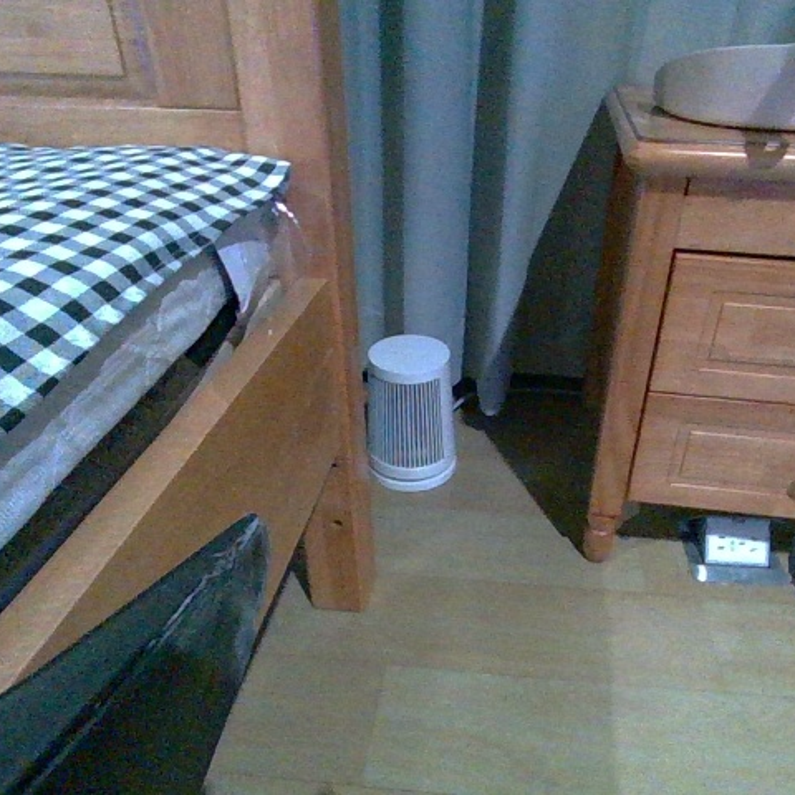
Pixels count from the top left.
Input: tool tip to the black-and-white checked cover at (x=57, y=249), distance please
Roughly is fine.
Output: approx. 29 centimeters
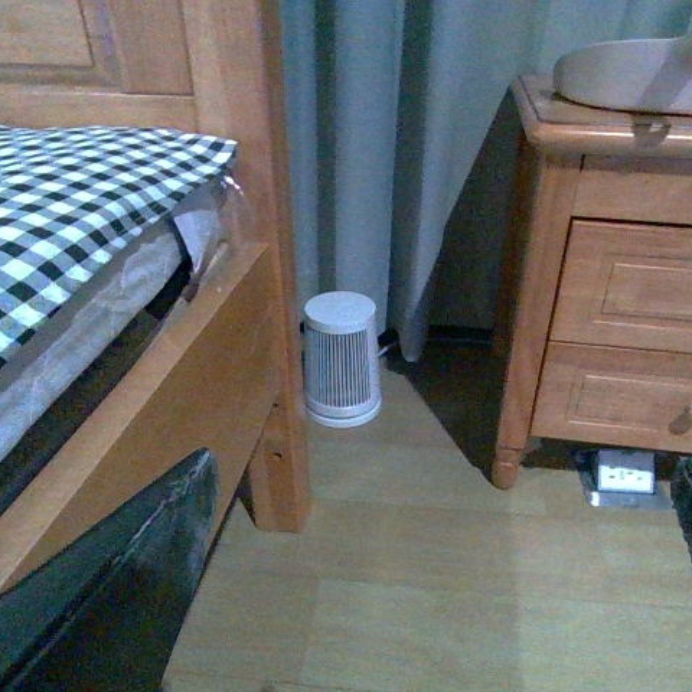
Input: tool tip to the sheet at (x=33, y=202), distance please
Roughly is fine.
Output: approx. 31 centimeters
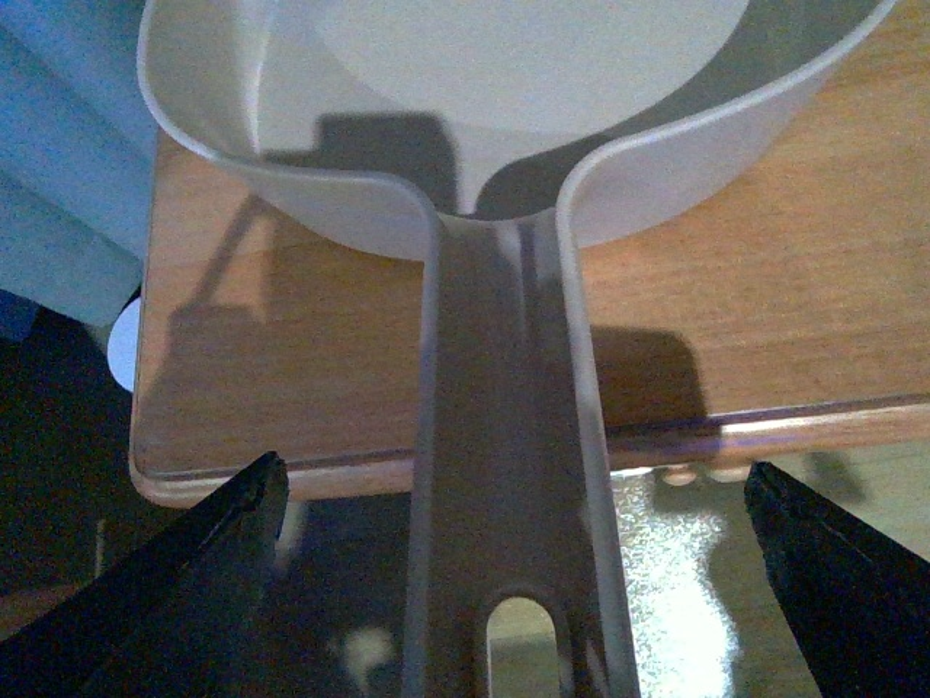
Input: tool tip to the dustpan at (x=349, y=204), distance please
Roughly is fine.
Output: approx. 8 centimeters
